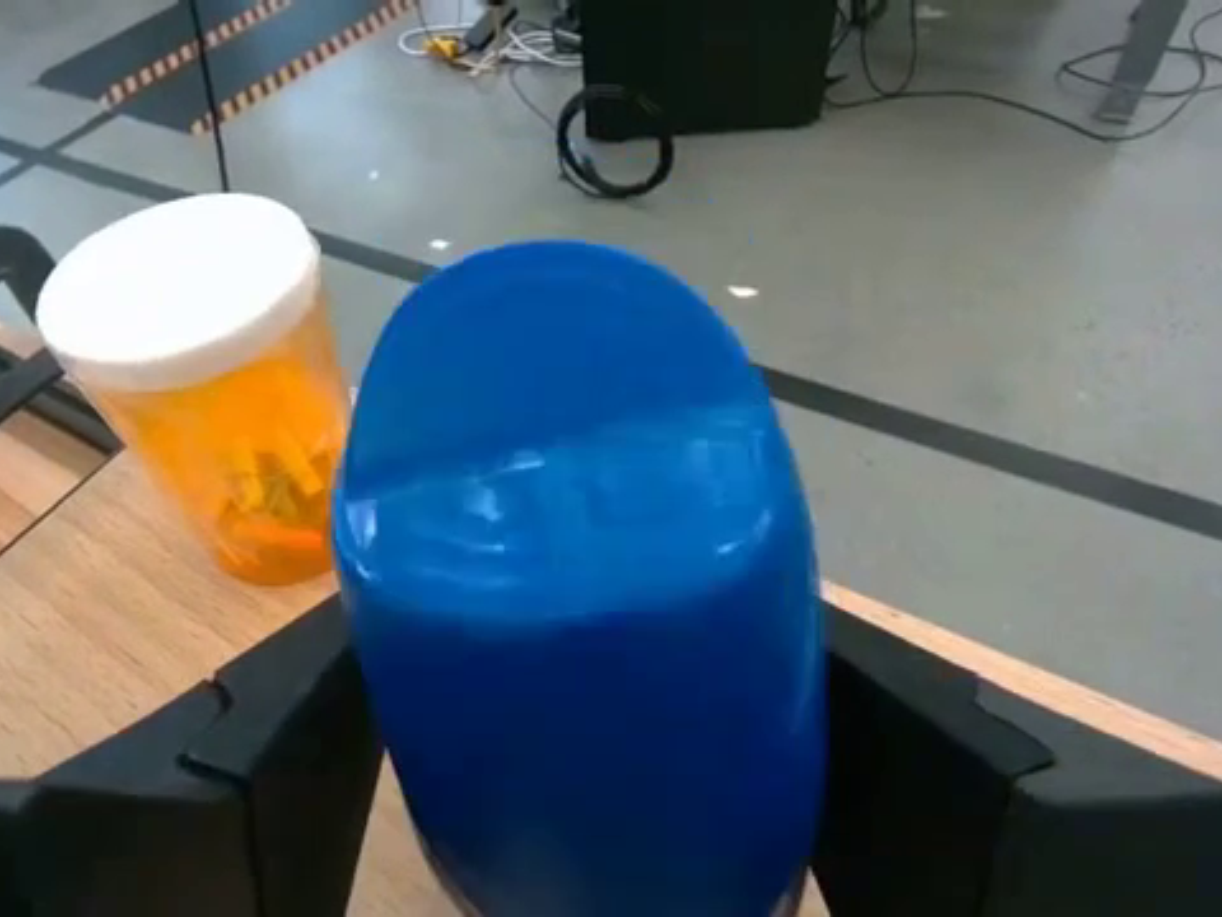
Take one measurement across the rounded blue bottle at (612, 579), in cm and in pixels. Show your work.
Actual span ~ 4.0 cm
Endpoints: (343, 587), (816, 574)
Apparent span = sqrt((816 - 343)**2 + (587 - 574)**2) = 473 px
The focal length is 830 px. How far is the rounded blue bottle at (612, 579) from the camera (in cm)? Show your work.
Distance from the camera = focal length * actual span / apparent span = 830 * 4.0 / 473 = 7.0 cm
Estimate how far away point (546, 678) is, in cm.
6.6
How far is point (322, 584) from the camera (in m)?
0.175
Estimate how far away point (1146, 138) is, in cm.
198.6
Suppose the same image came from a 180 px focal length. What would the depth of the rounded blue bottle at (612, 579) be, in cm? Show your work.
Distance from the camera = focal length * actual span / apparent span = 180 * 4.0 / 473 = 1.5 cm
